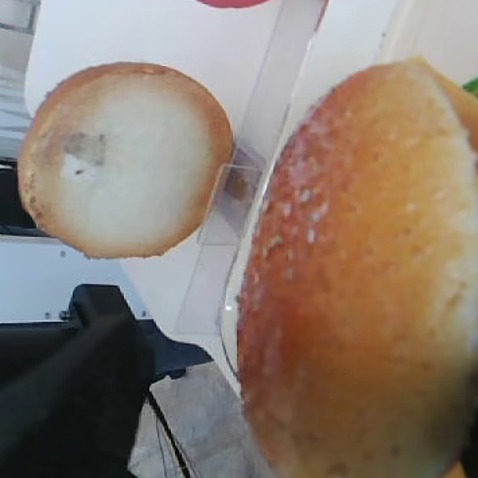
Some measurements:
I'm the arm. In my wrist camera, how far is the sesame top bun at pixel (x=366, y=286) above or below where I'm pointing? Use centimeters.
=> 2.4 up
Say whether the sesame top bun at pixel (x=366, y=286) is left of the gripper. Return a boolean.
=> False
